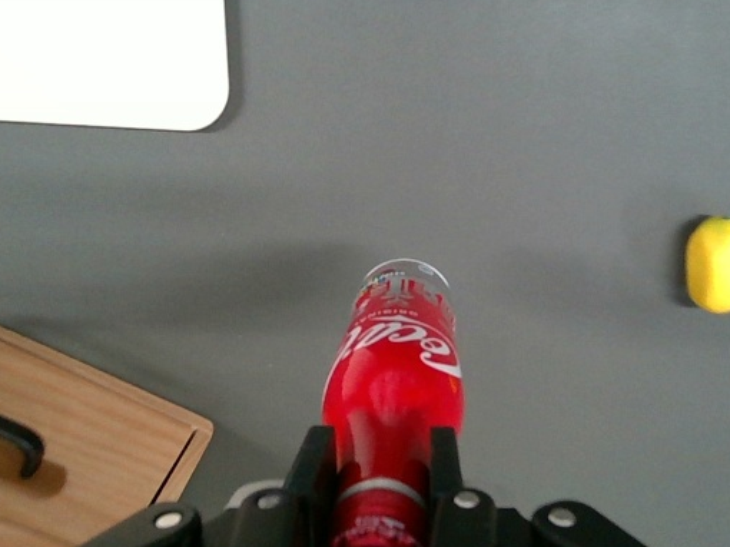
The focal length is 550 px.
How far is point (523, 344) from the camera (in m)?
0.50
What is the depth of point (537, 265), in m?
0.47
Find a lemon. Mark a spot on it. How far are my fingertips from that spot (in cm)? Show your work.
Where the fingertips would meet: at (374, 458), depth ≈ 15.5 cm
Lemon: at (723, 262), depth ≈ 42.4 cm
Ahead = object depth - fingertip depth = 42.4 - 15.5 = 26.9 cm
Right of the fingertips ≈ 25.3 cm
Down from the fingertips ≈ -5.8 cm
Straight-line distance = √(ahead² + right² + down²) = √(26.9² + 25.3² + (-5.8)²) = 37.4 cm
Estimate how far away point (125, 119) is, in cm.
41.8
